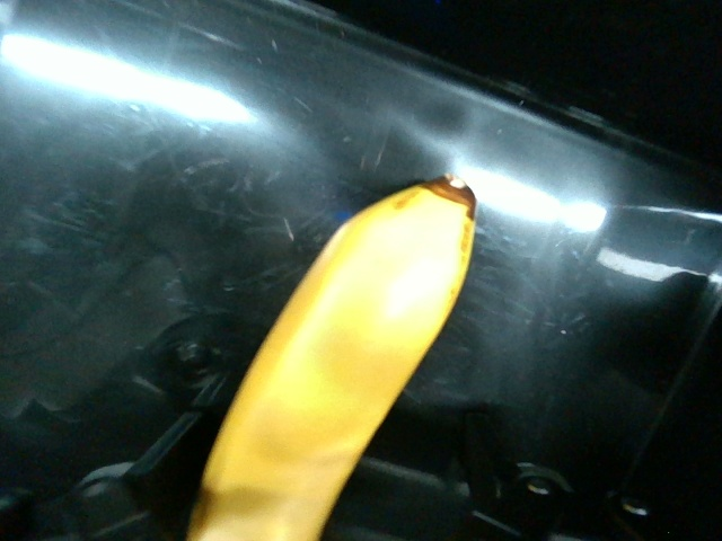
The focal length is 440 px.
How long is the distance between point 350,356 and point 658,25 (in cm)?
9.5

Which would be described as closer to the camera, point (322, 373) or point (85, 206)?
point (322, 373)

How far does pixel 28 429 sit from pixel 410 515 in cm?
12.8

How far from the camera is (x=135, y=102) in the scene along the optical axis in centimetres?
12.3

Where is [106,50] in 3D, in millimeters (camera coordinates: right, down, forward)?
(-72, -63, 121)

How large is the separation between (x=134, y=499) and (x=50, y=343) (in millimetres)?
65

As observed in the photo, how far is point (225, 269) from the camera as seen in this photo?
131 mm

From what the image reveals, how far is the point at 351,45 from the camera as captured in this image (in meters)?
0.12

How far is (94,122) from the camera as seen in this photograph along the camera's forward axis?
0.407 feet

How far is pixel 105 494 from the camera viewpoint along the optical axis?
0.10 metres

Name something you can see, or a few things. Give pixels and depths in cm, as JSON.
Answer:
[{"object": "glossy tray floor", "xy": [169, 225], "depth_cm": 12.9}, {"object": "banana", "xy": [351, 338], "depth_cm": 9.9}]

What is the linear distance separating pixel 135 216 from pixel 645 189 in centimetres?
15.1

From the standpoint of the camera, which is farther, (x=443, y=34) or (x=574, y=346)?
(x=574, y=346)

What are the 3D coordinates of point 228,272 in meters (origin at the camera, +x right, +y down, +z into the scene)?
(-0.041, -0.001, 0.131)

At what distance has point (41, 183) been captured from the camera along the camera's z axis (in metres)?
0.13

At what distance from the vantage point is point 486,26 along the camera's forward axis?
0.348 feet

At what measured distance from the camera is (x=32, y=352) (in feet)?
0.45
